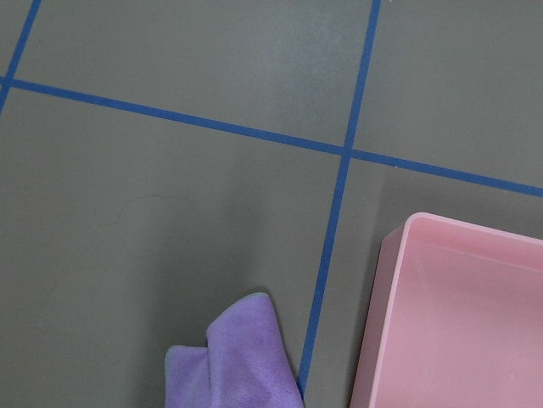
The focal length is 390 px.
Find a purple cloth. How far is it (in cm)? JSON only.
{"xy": [242, 370], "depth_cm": 34.2}
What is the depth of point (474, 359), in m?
0.397
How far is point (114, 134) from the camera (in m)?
0.442
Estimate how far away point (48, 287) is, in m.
0.416
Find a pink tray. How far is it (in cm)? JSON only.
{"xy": [453, 336], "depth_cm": 40.1}
